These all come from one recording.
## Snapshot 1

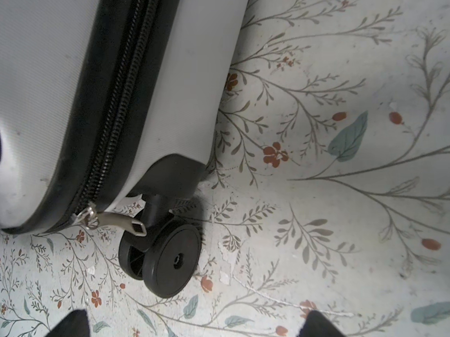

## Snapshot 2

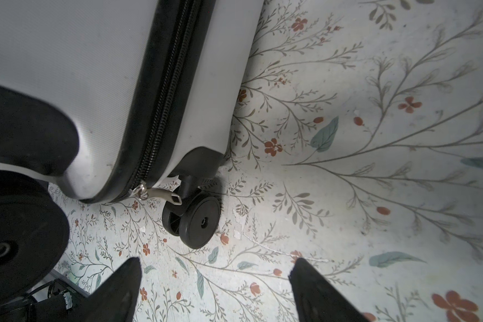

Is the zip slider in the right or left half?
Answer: left
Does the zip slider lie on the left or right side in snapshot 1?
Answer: left
